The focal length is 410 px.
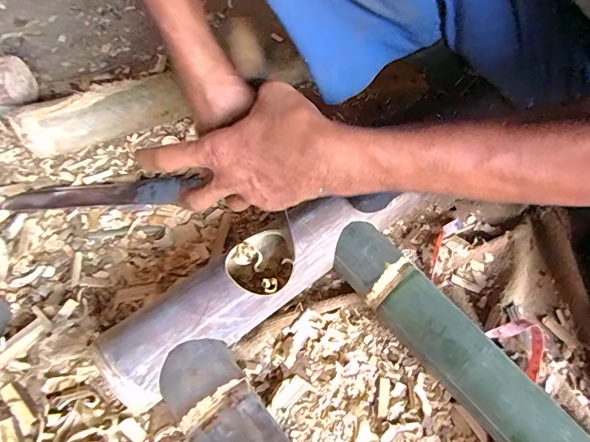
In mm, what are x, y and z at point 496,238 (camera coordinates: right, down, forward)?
(249, 22, 483)

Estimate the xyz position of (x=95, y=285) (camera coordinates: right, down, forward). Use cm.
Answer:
(-21.5, 7.0, 46.4)

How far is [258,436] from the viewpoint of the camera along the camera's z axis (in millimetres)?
337

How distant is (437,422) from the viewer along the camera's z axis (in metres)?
0.393

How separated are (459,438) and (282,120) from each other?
34.2 cm

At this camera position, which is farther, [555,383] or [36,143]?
[36,143]

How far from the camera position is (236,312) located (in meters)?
0.393

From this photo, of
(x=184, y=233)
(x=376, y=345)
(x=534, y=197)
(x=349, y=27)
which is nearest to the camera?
(x=534, y=197)

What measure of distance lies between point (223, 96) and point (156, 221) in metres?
0.226

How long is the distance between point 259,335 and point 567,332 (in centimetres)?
34.2

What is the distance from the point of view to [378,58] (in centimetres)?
33.4

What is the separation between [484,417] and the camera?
34.9 centimetres

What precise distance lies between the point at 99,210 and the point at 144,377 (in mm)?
239

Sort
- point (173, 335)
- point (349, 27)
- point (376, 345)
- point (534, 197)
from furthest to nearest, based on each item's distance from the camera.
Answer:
point (376, 345) > point (173, 335) > point (349, 27) > point (534, 197)

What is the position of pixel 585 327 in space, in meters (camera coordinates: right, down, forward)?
(0.323, 0.119, 0.428)

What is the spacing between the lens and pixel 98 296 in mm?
461

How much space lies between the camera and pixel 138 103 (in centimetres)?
54.9

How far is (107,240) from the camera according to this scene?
0.500 meters

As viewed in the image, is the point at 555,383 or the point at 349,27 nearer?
the point at 349,27

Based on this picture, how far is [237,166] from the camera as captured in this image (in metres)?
0.321

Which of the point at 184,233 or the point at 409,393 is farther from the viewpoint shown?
the point at 184,233

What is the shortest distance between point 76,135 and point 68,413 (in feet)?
1.071

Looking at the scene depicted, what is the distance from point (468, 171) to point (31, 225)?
1.612 ft
